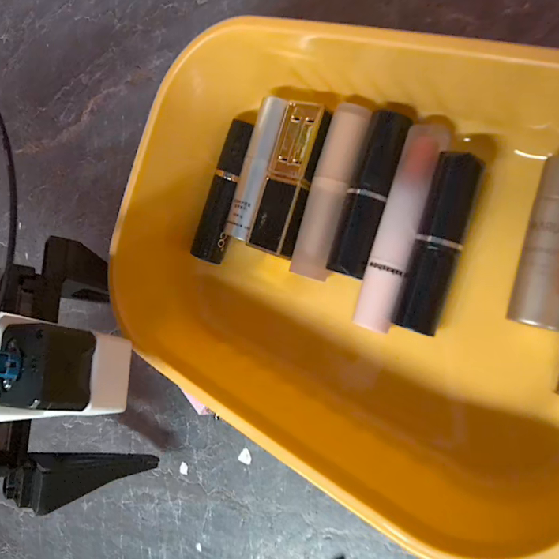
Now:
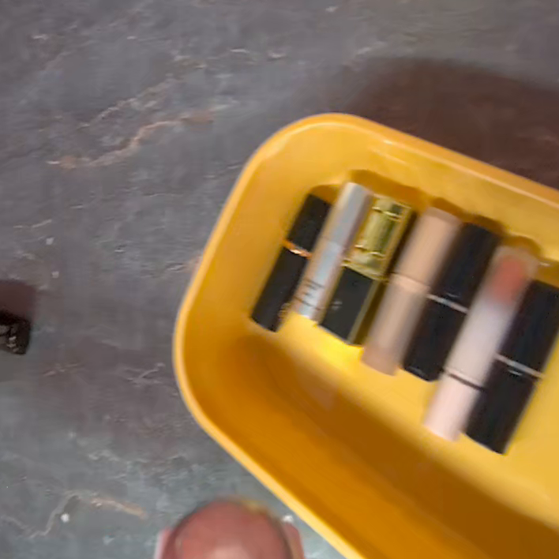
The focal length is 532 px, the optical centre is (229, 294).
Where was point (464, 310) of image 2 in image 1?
[383, 198]
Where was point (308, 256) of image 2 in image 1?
[237, 179]
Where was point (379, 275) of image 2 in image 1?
[300, 180]
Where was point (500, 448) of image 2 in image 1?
[428, 330]
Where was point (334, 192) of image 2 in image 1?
[256, 113]
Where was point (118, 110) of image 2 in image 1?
[70, 88]
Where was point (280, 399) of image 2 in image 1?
[227, 330]
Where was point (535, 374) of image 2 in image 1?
[455, 246]
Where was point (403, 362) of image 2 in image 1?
[329, 264]
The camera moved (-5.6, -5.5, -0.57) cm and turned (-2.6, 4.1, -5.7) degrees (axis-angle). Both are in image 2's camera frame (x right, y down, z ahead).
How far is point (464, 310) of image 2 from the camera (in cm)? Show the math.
Same point in image 1: (383, 198)
Lens distortion: small, but non-square pixels can throw off triangulation
Depth ≈ 26.2 cm
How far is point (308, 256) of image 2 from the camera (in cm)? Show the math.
Same point in image 1: (237, 179)
Lens distortion: small, but non-square pixels can throw off triangulation
Depth ≈ 30.9 cm
